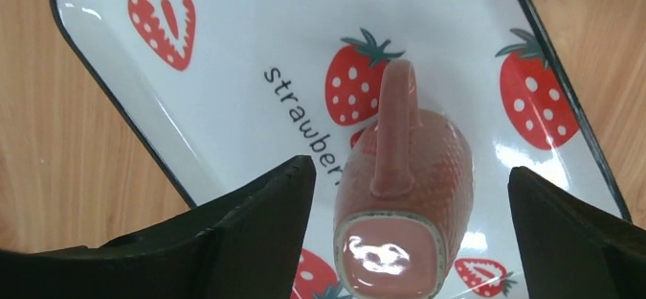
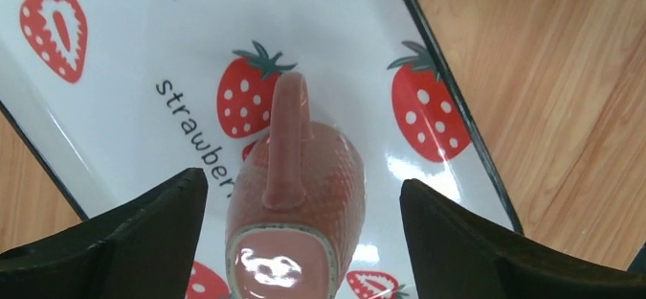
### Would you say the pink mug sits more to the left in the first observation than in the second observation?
No.

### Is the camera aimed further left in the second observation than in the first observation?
No.

